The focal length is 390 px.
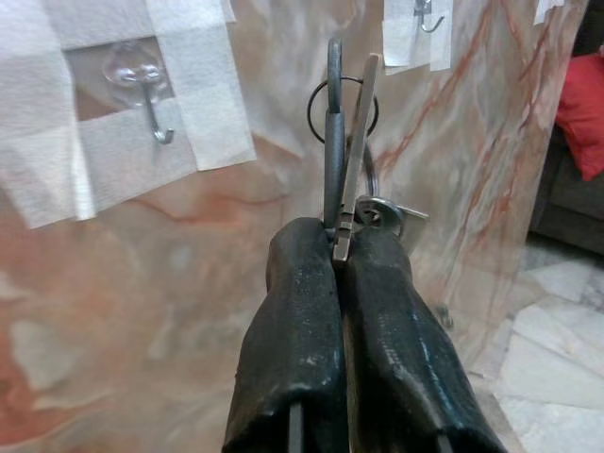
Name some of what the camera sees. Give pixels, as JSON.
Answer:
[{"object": "key ring", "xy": [344, 103]}]

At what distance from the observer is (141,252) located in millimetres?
168

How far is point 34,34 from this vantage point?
4.74 inches

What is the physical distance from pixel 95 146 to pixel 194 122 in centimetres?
4.2

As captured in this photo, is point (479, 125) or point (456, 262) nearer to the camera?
point (479, 125)

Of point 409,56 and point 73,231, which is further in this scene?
point 409,56

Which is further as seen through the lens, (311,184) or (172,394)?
(311,184)

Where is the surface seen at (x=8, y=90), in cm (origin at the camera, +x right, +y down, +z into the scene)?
(-9.3, -4.3, 12.0)

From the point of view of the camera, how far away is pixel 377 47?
0.790 ft

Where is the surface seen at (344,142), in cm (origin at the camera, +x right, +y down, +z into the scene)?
(1.0, -2.1, 9.6)

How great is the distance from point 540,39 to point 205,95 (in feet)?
1.532

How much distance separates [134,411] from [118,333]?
0.049 m

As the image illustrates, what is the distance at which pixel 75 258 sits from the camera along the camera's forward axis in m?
0.149

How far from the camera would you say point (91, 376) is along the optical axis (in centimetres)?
16.9

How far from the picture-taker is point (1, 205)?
5.01 inches

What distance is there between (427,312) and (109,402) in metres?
0.175

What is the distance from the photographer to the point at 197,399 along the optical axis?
0.728 feet

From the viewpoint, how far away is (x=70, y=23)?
0.126 meters
